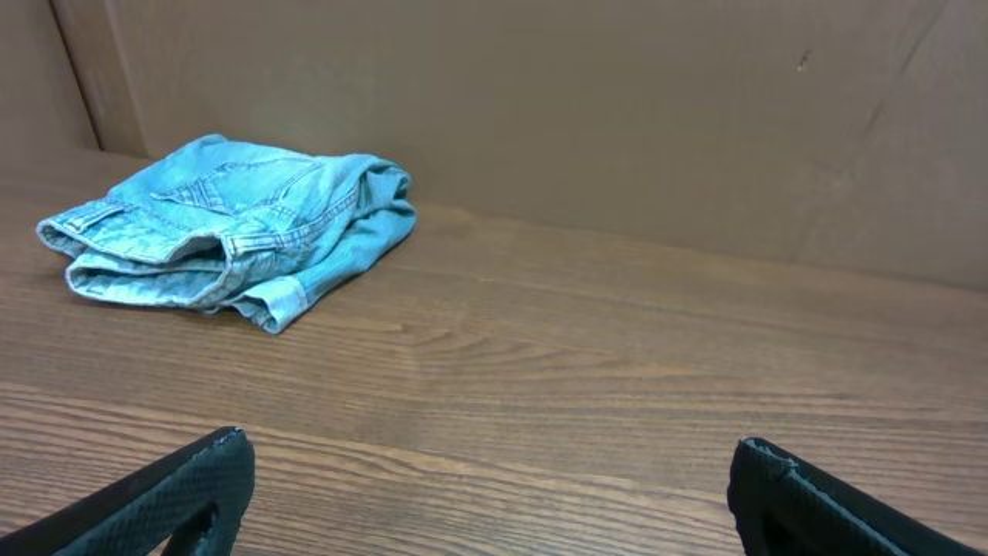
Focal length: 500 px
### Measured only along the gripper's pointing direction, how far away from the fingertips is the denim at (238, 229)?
Estimated 10.4 inches.

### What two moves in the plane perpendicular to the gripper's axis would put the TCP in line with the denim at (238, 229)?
Move 7.2 inches to the left and 2.1 inches down.

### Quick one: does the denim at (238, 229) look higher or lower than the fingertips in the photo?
In the photo, the denim at (238, 229) appears higher than the fingertips.

